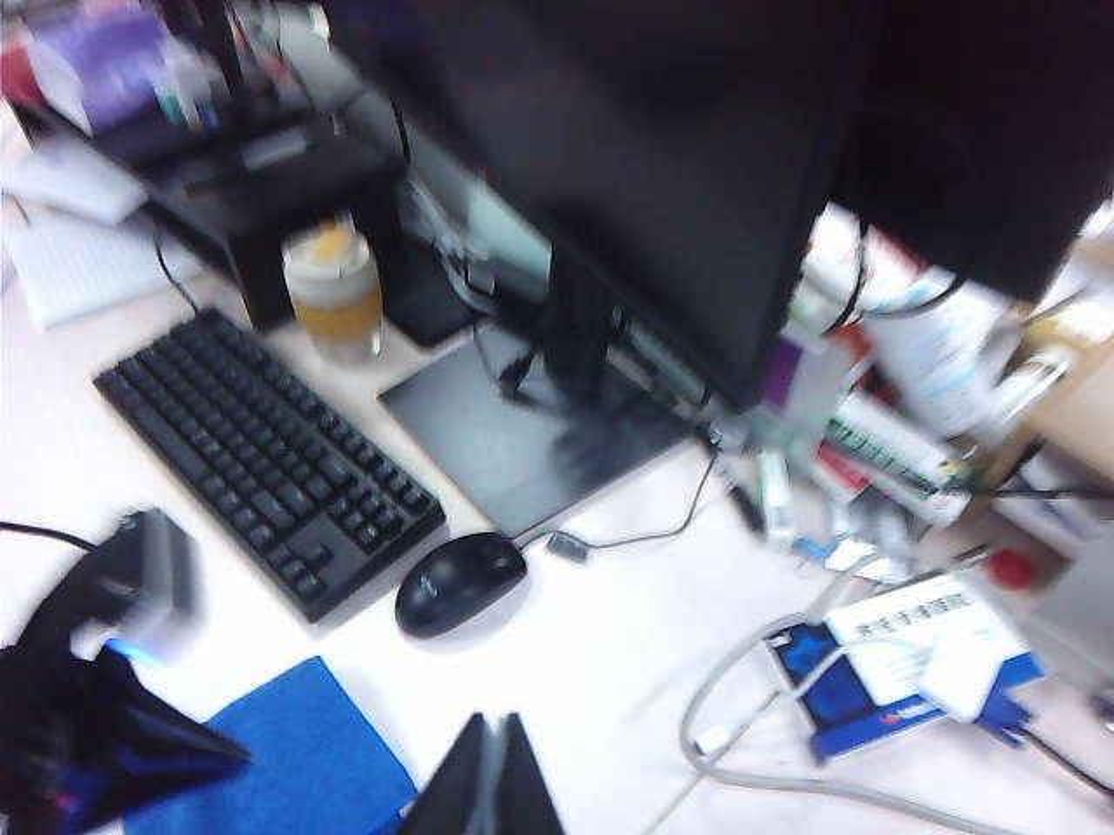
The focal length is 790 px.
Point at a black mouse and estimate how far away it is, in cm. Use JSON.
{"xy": [465, 573], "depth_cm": 62.1}
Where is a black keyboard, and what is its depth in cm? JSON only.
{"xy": [315, 503], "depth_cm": 66.0}
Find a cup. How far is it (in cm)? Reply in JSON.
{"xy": [331, 270], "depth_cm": 72.9}
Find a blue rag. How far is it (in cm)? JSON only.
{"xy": [322, 774], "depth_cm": 53.1}
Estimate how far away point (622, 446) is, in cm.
74.5
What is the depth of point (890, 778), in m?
0.555
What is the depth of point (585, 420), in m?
0.765
